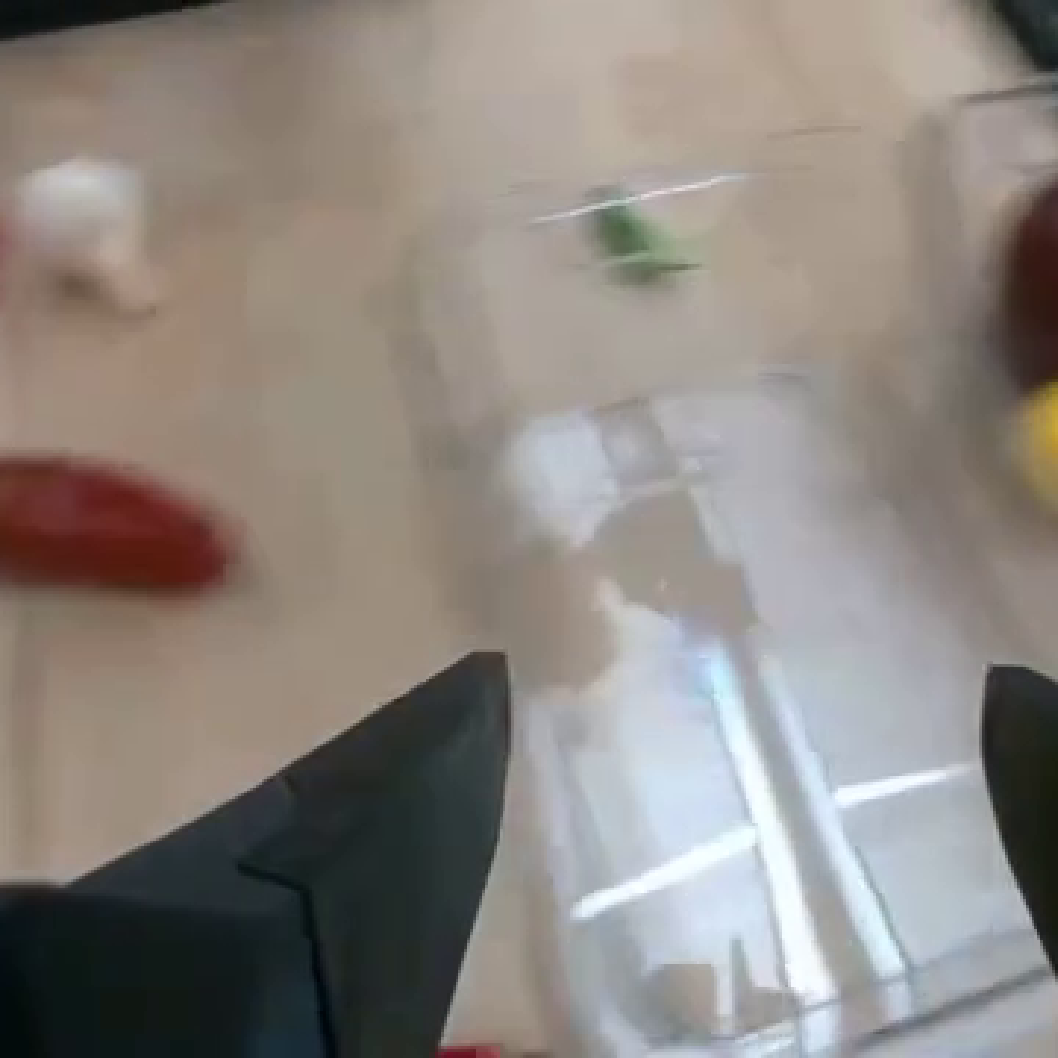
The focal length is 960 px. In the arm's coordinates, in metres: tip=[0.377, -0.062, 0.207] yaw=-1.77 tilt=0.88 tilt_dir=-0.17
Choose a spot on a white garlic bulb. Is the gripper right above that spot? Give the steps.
White garlic bulb: pixel (80, 207)
Going straight down, the gripper lands at: (728, 940)
Error right in the image ≈ -0.255 m
Error up in the image ≈ 0.269 m
Image right, in the arm's axes = (cos(yaw), sin(yaw)) = (cos(-1.77), sin(-1.77)) = (-0.198, -0.980)
Image up, in the arm's axes = (-sin(yaw), cos(yaw)) = (0.980, -0.198)
Move = error right × image right + error up × image up = -0.255 × (-0.198, -0.980) + 0.269 × (0.980, -0.198) = (0.314, 0.197) m
New position = tip + move = (0.377, -0.062) + (0.314, 0.197) = (0.691, 0.135) m
Length of the move = √(0.314² + 0.197²) = 0.371 m
Lined up (within 0.02 m)? 0.371 ≥ 0.02, so no
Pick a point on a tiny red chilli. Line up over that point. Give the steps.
Tiny red chilli: pixel (48, 518)
Going straight down, the gripper lands at: (728, 940)
Error right in the image ≈ -0.231 m
Error up in the image ≈ 0.129 m
Image right, in the arm's axes = (cos(yaw), sin(yaw)) = (cos(-1.77), sin(-1.77)) = (-0.198, -0.980)
Image up, in the arm's axes = (-sin(yaw), cos(yaw)) = (0.980, -0.198)
Move = error right × image right + error up × image up = -0.231 × (-0.198, -0.980) + 0.129 × (0.980, -0.198) = (0.172, 0.201) m
New position = tip + move = (0.377, -0.062) + (0.172, 0.201) = (0.549, 0.139) m
Length of the move = √(0.172² + 0.201²) = 0.265 m
Already lined up (within 0.02 m)? 0.265 ≥ 0.02, so no
